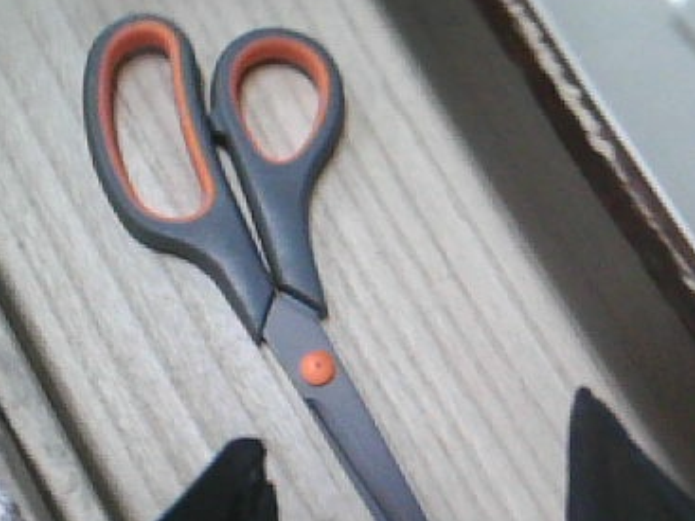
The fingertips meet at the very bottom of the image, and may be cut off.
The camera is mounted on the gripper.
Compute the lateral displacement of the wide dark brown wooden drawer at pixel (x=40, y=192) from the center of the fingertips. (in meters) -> 0.108 meters to the left
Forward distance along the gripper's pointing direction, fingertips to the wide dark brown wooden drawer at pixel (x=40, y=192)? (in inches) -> 6.0 inches
